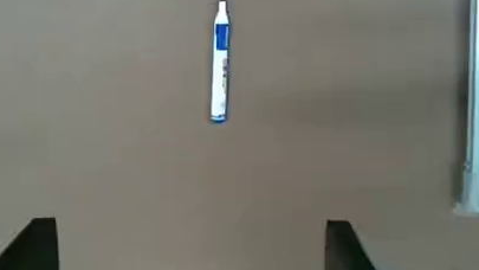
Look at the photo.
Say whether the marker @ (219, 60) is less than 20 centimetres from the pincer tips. No.
